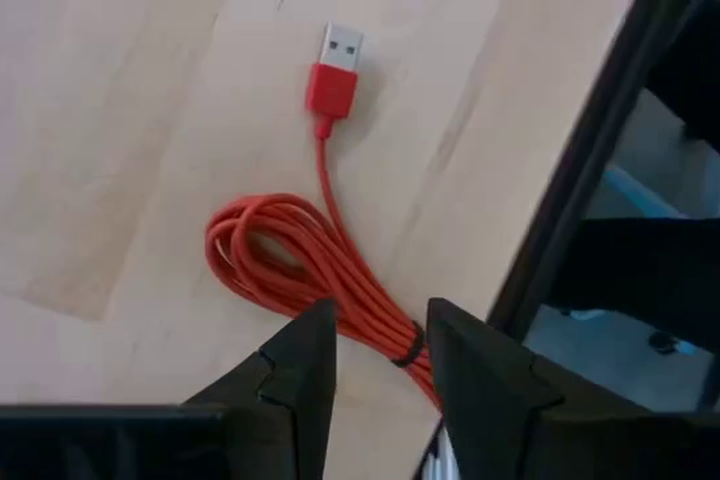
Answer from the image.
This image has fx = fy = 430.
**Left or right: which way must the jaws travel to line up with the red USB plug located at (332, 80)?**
left

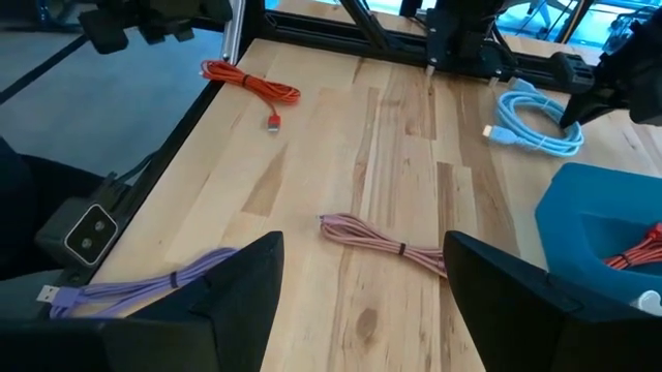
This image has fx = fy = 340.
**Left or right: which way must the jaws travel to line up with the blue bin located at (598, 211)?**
right

